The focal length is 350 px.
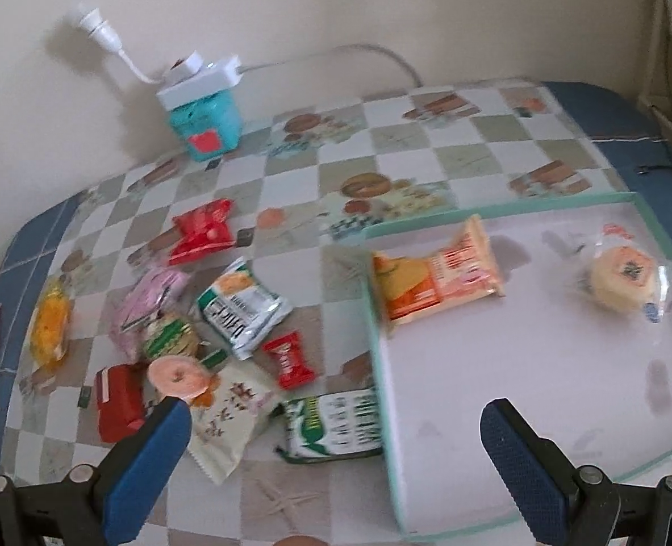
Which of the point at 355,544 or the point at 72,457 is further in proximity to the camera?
the point at 72,457

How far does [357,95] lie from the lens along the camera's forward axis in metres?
0.467

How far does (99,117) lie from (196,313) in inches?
16.30

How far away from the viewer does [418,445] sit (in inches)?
7.99

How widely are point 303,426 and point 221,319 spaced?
11.0cm

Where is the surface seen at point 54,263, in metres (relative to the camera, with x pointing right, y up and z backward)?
(-0.447, 0.025, -0.424)

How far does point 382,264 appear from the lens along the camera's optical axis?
24.6cm

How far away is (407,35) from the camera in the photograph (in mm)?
400

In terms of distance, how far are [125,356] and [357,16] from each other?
19.50 inches

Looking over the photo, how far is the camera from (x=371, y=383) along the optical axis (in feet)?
0.778

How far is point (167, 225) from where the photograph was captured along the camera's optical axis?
0.393 meters

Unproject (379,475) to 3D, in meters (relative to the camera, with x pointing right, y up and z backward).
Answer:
(0.029, -0.131, -0.199)

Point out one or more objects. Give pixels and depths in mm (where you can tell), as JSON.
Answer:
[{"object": "green-white packet", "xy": [336, 425], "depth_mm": 201}, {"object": "wrapped round cake", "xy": [625, 278], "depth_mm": 192}, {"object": "orange biscuit packet", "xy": [435, 278], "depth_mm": 232}, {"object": "mint-edged white tray", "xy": [630, 408]}]

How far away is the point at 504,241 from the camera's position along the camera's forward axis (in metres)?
0.279

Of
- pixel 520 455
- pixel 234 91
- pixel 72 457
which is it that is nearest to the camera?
pixel 520 455

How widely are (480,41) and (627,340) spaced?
0.443m

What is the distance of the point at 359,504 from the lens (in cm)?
18.9

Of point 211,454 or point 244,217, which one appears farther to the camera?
point 244,217
